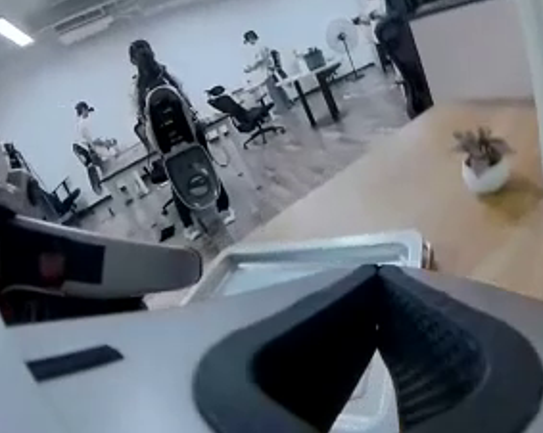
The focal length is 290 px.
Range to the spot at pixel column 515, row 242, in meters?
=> 0.234 meters
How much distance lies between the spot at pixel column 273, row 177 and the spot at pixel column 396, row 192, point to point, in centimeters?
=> 248.7 centimeters
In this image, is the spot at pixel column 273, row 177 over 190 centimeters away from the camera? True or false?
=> true
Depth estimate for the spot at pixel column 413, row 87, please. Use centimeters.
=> 128.7 centimeters
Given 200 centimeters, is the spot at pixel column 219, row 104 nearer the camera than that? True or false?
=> false
